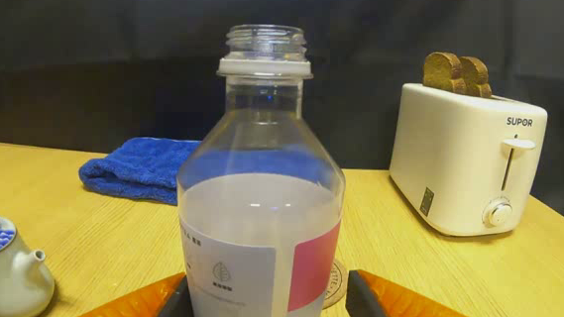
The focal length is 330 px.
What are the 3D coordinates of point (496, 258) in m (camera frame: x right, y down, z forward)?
(0.214, 0.115, 0.245)

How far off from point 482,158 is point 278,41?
0.840 ft

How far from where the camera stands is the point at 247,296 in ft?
0.311

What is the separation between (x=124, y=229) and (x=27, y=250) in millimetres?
129

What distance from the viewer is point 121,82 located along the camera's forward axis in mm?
443

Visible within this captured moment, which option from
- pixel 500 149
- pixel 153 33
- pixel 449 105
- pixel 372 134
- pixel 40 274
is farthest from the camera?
pixel 372 134

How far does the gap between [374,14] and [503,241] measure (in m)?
0.400

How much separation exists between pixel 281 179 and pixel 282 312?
2.22 inches

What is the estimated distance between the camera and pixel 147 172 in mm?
347

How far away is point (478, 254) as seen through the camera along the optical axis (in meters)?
0.256

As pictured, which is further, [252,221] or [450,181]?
[450,181]

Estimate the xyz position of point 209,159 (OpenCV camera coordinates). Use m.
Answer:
(-0.022, 0.001, 0.095)

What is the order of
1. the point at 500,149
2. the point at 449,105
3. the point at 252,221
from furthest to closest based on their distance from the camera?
the point at 449,105 > the point at 500,149 > the point at 252,221

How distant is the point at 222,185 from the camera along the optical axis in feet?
0.296

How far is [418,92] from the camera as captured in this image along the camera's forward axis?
14.12 inches

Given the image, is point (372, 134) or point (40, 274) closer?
point (40, 274)

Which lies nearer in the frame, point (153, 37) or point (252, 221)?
point (252, 221)

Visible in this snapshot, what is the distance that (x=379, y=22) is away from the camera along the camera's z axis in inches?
16.89

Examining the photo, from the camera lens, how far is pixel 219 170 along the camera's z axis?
3.63 inches

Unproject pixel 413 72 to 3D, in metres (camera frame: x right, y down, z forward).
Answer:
(0.216, -0.155, 0.460)

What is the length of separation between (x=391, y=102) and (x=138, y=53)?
1.347 ft

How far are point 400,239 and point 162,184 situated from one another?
269 millimetres

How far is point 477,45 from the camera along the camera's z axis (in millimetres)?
447
